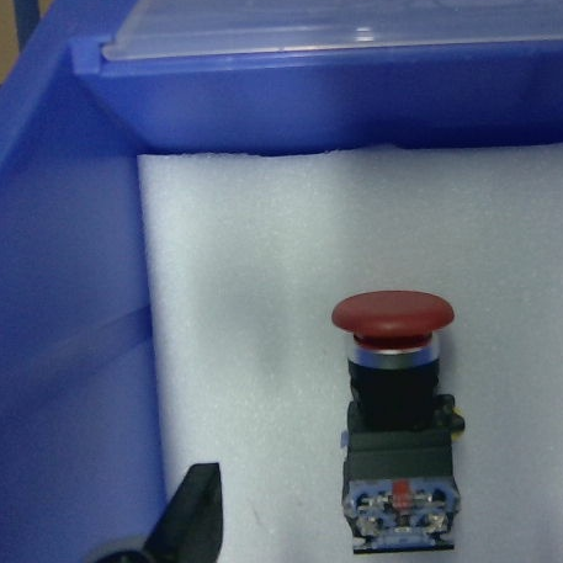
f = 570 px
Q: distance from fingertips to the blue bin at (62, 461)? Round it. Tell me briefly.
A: Approximately 0.09 meters.
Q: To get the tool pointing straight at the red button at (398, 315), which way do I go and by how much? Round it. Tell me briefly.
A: Jog 0.00 meters left and 0.04 meters up.
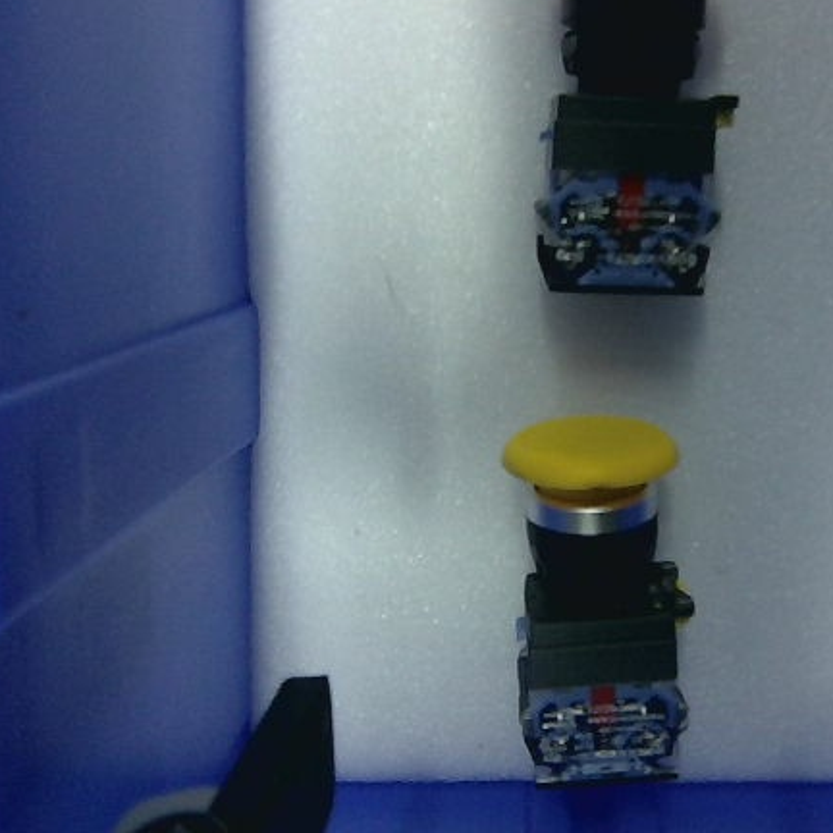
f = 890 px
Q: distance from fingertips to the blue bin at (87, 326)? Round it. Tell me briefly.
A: Approximately 0.11 meters.
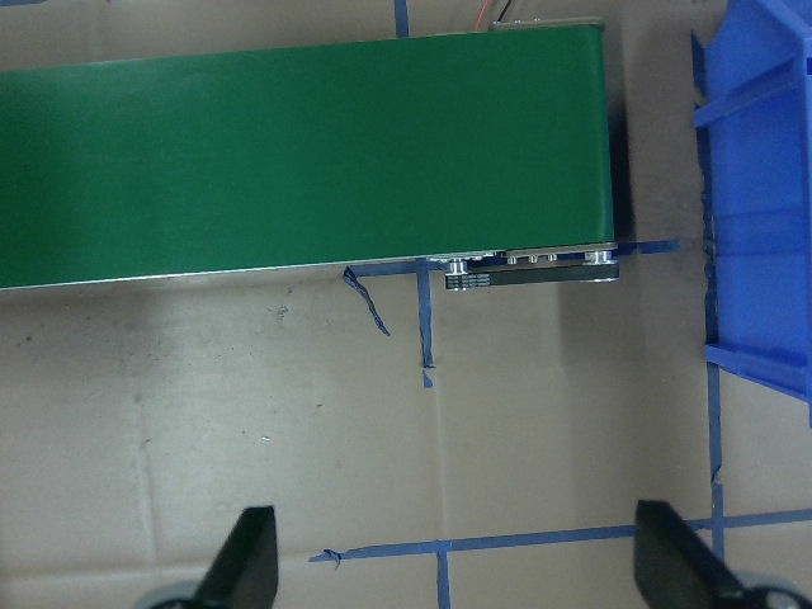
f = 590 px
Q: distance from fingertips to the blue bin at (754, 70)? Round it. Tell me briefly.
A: Approximately 0.39 meters.
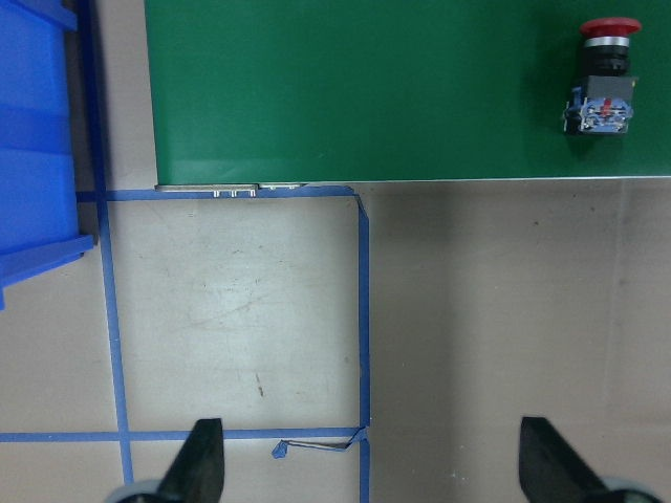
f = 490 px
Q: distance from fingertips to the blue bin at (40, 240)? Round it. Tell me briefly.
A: Approximately 0.34 meters.
